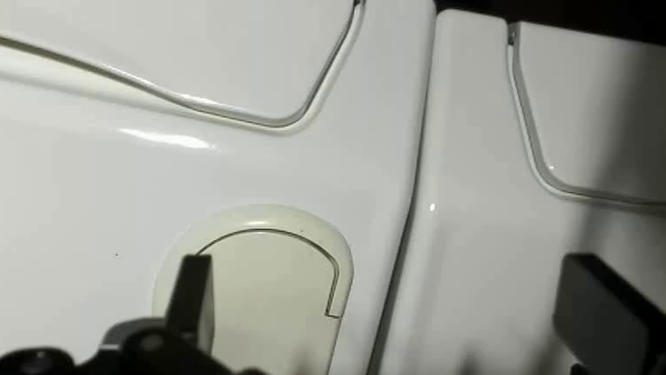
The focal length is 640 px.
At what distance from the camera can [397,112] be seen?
1.577 ft

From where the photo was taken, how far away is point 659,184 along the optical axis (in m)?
0.49

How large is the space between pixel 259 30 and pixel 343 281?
0.20 m

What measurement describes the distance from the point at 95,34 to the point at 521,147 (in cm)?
32.1

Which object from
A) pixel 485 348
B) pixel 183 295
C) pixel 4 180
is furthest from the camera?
pixel 485 348

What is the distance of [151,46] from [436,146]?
220mm

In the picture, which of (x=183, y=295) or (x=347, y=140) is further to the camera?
(x=347, y=140)

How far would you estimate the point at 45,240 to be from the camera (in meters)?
0.45

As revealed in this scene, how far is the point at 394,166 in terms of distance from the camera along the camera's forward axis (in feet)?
1.56

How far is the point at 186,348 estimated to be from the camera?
0.367ft

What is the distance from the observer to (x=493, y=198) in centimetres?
47.8

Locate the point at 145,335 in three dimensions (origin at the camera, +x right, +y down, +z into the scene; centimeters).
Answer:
(-3.4, 2.7, 11.3)

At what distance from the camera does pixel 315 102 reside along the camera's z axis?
18.61 inches

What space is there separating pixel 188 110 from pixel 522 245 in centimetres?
26.0

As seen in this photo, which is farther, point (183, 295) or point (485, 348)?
point (485, 348)

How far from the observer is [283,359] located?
1.552 ft

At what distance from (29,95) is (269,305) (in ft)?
0.76

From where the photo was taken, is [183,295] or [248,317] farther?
[248,317]

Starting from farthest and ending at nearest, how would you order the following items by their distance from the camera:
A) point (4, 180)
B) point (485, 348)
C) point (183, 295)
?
point (485, 348) → point (4, 180) → point (183, 295)

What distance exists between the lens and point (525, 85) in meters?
0.50

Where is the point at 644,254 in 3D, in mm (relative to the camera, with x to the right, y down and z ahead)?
(224, 49, 493)

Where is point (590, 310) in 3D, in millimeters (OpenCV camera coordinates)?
(57, 28, 151)

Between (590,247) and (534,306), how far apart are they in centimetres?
5.9
